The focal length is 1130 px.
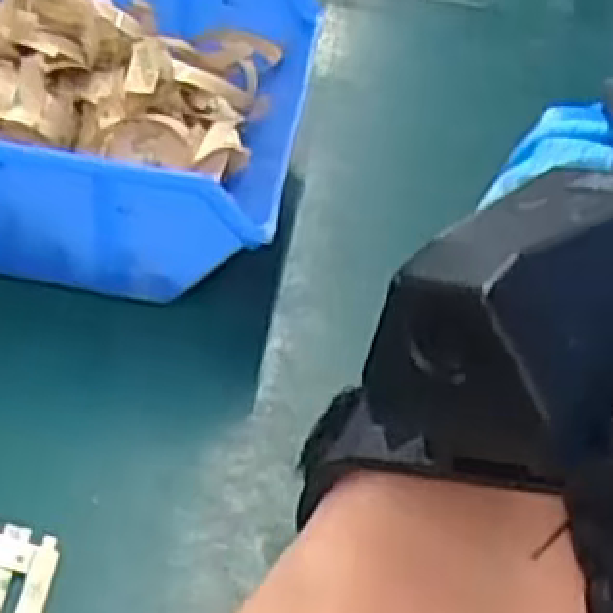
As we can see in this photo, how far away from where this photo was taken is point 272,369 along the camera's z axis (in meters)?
0.347

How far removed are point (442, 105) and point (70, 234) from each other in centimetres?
17.8

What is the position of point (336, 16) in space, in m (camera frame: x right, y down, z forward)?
(0.013, -0.122, 0.470)

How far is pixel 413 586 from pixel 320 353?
0.161 metres

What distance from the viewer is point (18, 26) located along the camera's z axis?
34.7cm

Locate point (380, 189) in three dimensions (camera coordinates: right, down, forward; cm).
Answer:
(2.7, -4.2, 40.9)

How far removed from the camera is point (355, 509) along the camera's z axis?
0.207m

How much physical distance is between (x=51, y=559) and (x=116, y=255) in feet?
0.301

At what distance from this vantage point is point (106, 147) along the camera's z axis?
35.4 centimetres

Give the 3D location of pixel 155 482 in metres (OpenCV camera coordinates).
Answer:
(-0.042, 0.049, 0.317)

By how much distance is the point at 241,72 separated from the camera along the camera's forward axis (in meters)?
0.394

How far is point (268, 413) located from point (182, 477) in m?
0.034

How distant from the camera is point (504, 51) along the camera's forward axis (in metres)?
0.468

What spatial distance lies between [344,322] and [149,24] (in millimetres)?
128

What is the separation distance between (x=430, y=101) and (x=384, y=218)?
0.073 meters

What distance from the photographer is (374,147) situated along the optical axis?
1.394 ft

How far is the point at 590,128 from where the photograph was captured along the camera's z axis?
26.0cm

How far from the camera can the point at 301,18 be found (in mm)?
393
